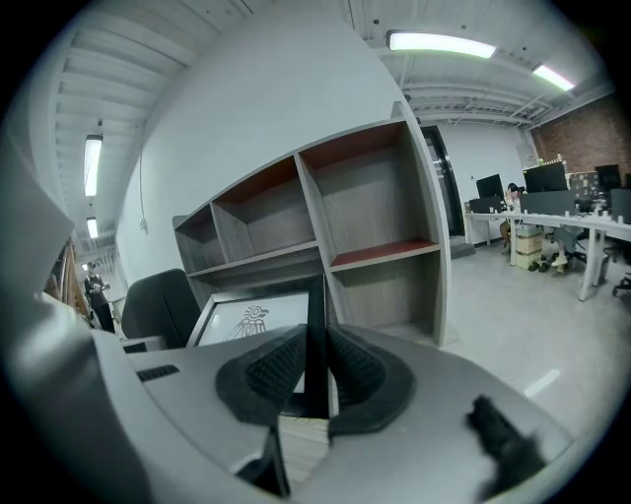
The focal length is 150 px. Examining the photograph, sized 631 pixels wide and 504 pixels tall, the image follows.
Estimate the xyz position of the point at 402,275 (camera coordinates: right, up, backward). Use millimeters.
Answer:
(253, -70, -408)

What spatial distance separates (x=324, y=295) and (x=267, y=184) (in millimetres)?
418

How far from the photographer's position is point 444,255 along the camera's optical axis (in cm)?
25.9

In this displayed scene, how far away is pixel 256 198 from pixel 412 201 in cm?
49.4

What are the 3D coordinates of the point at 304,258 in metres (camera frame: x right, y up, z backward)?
(-0.046, -0.022, -0.474)

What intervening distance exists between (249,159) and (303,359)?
0.616 m

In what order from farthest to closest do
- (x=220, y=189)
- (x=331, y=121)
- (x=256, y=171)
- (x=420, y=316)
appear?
(x=220, y=189) > (x=420, y=316) > (x=331, y=121) > (x=256, y=171)

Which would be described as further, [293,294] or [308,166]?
[308,166]

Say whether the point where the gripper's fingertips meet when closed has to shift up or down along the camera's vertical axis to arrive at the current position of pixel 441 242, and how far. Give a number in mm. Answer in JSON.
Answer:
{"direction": "up", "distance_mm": 72}

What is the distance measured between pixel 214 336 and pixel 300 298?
102mm

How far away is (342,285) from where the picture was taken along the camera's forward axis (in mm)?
430

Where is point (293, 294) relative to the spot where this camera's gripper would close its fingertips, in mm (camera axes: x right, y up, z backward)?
(-17, 12, -31)

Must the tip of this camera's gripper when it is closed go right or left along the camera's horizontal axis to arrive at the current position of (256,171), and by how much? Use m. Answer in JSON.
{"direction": "left", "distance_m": 0.147}

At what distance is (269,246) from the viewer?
512 mm

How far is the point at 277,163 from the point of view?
31.8cm

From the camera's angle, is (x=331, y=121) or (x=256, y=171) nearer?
(x=256, y=171)

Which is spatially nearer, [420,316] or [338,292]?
[338,292]

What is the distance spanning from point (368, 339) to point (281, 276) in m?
0.473

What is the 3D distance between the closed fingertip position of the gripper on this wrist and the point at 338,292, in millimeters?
267

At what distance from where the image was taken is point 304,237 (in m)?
0.468

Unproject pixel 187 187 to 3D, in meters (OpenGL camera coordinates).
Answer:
(-0.690, 0.340, -0.601)

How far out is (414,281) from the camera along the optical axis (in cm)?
40.1

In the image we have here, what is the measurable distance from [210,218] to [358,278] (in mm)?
637

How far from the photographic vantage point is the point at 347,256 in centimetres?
39.2

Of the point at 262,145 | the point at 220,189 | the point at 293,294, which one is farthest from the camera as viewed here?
the point at 220,189

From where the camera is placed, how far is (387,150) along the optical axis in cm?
34.2

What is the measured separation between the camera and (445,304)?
0.278m
